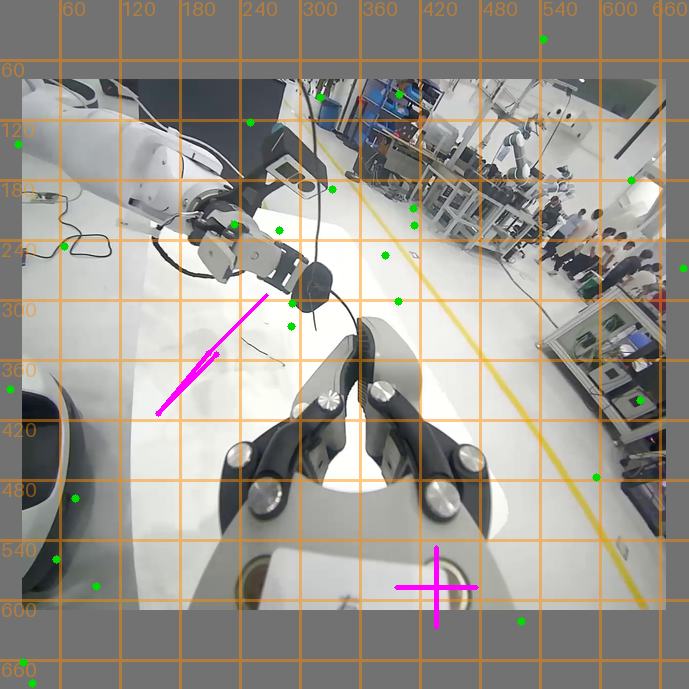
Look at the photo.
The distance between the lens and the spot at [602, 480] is 5.8 ft.
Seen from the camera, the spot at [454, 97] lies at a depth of 16.7 ft.
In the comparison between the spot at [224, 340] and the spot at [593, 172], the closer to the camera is the spot at [224, 340].
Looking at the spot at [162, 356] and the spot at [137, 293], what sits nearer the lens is the spot at [162, 356].
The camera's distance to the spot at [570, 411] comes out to 7.3 ft.
